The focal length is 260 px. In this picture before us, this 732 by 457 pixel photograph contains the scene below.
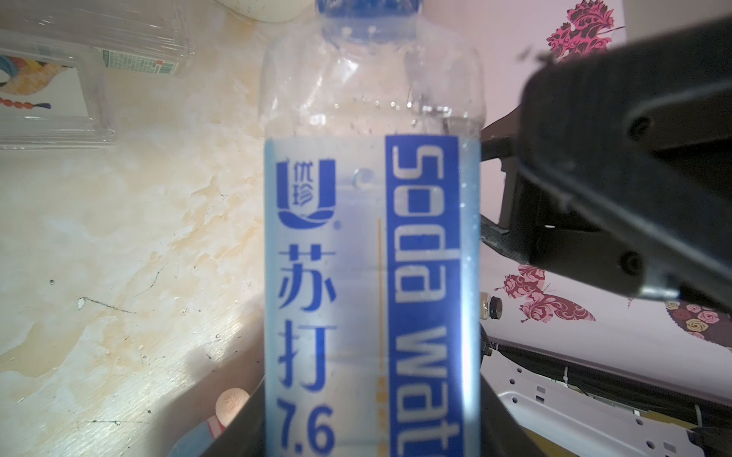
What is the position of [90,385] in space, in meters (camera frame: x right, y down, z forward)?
(-0.204, 0.115, 0.187)

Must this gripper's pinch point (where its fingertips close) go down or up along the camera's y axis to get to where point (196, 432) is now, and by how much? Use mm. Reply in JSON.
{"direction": "down", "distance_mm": 112}

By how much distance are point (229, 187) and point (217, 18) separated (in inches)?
6.32

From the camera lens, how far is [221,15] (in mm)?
262

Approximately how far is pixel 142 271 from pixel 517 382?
40.7 cm

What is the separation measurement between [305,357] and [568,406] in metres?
0.373

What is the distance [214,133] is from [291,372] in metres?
0.267

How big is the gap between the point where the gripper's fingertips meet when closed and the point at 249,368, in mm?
237

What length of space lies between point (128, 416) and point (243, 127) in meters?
0.253

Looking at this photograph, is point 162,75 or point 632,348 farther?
point 632,348

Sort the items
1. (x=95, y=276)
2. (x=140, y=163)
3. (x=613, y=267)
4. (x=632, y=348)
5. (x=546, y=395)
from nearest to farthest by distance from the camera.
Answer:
(x=613, y=267)
(x=95, y=276)
(x=140, y=163)
(x=546, y=395)
(x=632, y=348)

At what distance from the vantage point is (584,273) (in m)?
0.106

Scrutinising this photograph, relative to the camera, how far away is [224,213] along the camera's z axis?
0.257 m

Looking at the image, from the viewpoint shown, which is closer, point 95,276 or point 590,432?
point 95,276

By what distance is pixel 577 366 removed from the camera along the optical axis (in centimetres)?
56.7

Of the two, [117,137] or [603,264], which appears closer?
[603,264]

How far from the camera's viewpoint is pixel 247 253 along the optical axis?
271 millimetres

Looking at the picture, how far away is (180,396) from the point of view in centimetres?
22.5

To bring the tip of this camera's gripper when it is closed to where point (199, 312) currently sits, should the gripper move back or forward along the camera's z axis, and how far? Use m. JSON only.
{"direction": "forward", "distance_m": 0.143}

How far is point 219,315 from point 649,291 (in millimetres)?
299

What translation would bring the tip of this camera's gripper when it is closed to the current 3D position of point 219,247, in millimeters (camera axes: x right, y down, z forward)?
(-148, -23, 157)

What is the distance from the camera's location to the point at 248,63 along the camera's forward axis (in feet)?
0.919

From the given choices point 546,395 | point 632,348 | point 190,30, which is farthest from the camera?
point 632,348

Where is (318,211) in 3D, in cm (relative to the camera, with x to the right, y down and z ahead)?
(-1.1, -0.1, 5.2)

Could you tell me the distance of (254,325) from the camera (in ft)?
0.900

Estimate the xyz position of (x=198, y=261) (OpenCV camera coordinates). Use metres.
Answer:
(-0.160, 0.038, 0.238)

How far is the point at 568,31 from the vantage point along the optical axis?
1.324 ft
